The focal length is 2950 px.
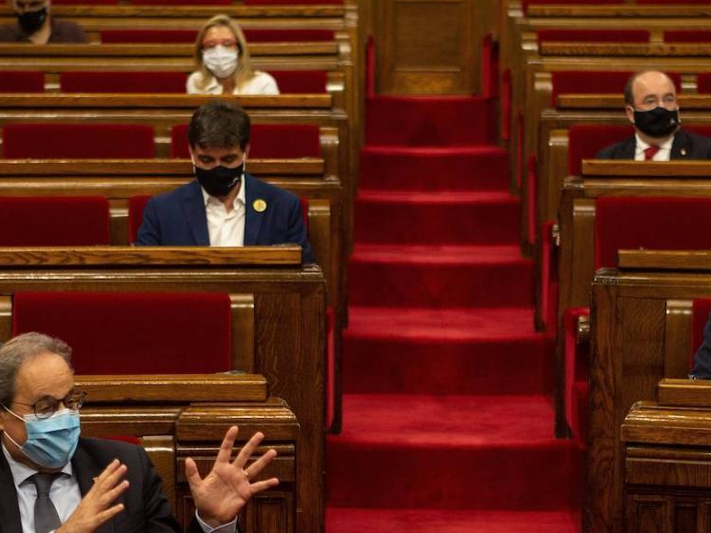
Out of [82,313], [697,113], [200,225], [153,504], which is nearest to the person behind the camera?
[153,504]

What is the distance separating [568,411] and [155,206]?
631 millimetres

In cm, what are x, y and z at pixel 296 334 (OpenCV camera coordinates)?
(-7, 8, 346)

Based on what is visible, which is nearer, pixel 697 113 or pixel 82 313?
pixel 82 313

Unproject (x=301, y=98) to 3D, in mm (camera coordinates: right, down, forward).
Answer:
(-92, -285, 4994)

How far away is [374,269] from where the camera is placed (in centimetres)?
528

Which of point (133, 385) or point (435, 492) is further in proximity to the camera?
point (435, 492)

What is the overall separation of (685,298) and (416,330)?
1418 mm

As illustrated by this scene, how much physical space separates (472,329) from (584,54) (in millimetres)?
1157

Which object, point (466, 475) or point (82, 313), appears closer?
point (82, 313)

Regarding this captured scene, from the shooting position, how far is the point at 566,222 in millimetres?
4133

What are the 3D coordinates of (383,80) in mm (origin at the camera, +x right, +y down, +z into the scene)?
(76, -510, 8074)

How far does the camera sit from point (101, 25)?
6738mm

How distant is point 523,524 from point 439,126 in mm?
3160

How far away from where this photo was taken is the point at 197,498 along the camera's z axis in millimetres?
2341

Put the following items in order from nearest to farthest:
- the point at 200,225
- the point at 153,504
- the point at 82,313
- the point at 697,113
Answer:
1. the point at 153,504
2. the point at 82,313
3. the point at 200,225
4. the point at 697,113

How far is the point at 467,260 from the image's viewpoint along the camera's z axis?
17.6 ft

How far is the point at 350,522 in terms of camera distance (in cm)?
391

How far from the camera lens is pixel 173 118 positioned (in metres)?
4.95

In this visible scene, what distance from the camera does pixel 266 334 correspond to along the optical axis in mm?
3445

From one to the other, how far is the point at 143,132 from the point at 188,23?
1.85 meters

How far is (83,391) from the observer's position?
2.53 m

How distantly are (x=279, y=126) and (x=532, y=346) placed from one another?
0.58 m
